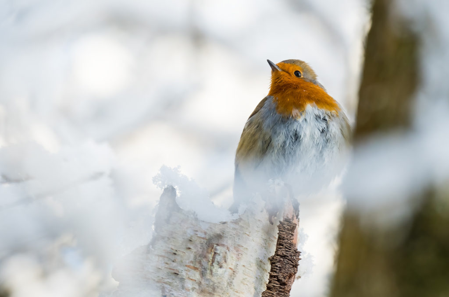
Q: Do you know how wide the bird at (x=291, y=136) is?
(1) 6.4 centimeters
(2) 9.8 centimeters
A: (1)
